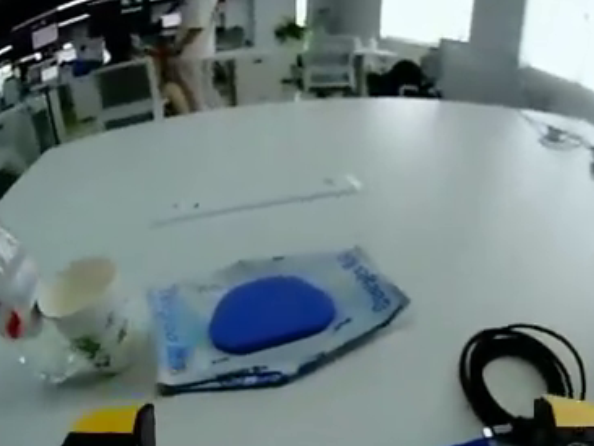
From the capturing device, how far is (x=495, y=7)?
2.138 metres

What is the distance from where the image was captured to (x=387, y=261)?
0.359m

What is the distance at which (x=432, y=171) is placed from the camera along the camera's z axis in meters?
0.563

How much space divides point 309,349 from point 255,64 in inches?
122.08

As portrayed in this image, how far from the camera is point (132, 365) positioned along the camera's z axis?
25.1 cm

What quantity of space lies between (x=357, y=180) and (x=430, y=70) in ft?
8.268

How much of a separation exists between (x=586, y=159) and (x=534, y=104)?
1.840 meters

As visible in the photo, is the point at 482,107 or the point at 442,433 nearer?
the point at 442,433

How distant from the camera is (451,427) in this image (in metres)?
0.195

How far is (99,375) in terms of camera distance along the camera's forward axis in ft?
0.789

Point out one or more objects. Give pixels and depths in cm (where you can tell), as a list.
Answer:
- coiled black cable [520, 373]
- paper cup [90, 310]: 20.8 cm
- white table [463, 201]: 47.1 cm

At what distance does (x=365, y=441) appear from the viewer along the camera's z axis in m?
0.195

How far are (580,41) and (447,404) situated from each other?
2647 millimetres

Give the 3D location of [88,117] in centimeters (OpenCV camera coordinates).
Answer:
(-294.1, -153.5, 403.1)

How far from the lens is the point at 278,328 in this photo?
0.893 ft

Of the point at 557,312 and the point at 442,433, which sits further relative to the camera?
the point at 557,312

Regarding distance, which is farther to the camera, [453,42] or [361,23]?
[361,23]

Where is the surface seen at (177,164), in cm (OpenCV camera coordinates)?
(-22.3, -11.1, 61.0)
